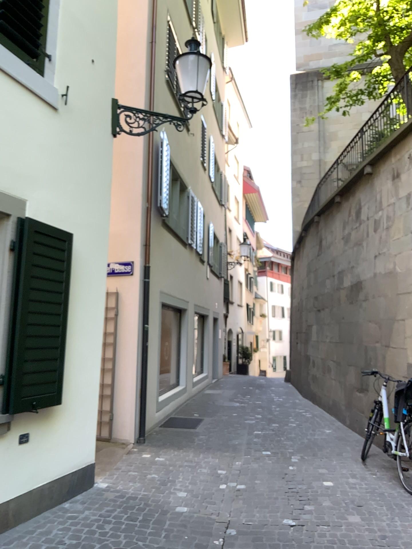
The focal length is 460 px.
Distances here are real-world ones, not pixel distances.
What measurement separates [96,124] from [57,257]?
1.76m

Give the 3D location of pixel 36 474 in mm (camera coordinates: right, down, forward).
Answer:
(-1420, 1677, 3850)

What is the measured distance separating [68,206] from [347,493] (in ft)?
12.6

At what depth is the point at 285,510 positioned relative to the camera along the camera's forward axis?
409 cm

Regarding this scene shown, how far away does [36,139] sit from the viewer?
392 centimetres

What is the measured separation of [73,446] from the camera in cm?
433

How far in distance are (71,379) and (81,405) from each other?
0.33 metres

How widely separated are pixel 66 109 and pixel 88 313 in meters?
1.96

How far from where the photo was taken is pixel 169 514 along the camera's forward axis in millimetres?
3977

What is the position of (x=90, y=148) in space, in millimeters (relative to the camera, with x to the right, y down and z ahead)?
(-1213, -1299, 4797)

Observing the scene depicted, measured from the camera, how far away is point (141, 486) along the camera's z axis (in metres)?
4.61

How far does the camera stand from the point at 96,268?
4.79 m

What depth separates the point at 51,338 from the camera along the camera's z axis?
391 cm

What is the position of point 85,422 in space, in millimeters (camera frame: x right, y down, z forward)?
(-1195, 1477, 4559)

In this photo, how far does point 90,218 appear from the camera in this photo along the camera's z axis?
4730mm

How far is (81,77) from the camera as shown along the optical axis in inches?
181
